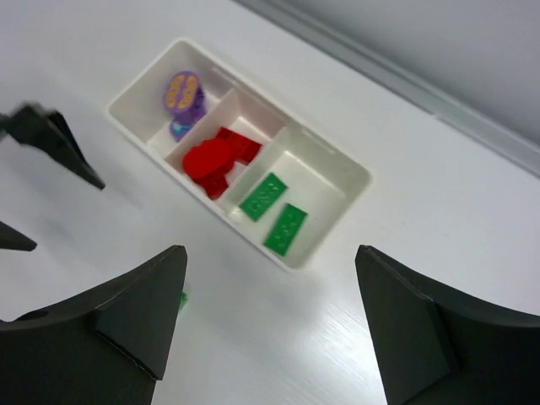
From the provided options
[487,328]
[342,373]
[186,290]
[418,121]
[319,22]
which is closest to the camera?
[487,328]

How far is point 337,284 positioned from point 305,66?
12.79 inches

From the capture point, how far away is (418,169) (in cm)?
45.3

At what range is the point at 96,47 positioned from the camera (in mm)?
526

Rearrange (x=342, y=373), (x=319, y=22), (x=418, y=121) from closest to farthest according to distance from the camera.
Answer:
(x=342, y=373)
(x=418, y=121)
(x=319, y=22)

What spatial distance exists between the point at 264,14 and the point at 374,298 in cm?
55.5

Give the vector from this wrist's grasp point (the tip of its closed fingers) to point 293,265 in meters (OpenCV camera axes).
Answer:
(0.024, 0.053, 0.272)

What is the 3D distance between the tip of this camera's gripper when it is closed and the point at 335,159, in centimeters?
26.2

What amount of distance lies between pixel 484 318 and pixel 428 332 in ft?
0.06

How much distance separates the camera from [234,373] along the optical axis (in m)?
0.39

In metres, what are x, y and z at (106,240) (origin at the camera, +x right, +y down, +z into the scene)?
(-0.227, 0.046, 0.442)

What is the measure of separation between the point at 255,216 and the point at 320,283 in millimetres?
119

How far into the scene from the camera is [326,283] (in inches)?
16.43

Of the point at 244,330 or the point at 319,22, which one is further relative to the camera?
the point at 319,22

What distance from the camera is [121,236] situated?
0.44 metres

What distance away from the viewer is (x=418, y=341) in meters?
0.09

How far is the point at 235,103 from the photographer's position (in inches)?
17.56

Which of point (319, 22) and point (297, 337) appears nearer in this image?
point (297, 337)

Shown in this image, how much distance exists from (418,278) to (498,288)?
1.288 feet

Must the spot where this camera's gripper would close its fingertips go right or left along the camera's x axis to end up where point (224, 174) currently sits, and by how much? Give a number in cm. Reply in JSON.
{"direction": "left", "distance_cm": 6.2}

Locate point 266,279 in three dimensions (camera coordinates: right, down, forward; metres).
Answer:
(-0.013, 0.093, 0.421)

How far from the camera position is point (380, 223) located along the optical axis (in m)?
0.43

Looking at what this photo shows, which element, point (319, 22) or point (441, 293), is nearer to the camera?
point (441, 293)

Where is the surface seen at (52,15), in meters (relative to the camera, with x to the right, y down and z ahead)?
(-0.372, -0.318, 0.546)

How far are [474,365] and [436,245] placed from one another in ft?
1.31

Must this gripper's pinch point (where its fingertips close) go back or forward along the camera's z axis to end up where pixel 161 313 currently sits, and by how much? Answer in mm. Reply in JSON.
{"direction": "back", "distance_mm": 32}

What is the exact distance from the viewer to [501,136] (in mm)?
478
